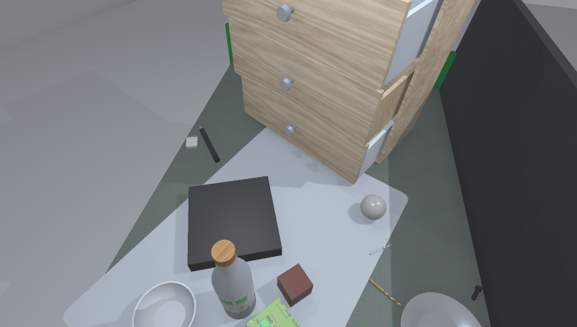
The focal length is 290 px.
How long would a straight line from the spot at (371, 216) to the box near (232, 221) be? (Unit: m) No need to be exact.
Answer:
Around 0.30 metres
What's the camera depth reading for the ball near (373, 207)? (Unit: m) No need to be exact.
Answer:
Around 0.64 metres
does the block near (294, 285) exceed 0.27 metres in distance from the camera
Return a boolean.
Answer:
True
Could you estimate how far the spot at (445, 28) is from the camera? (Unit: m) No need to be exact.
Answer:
Around 0.55 metres
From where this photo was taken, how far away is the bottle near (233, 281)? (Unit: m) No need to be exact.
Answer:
Around 0.41 metres
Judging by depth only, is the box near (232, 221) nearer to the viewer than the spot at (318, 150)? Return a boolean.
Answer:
True
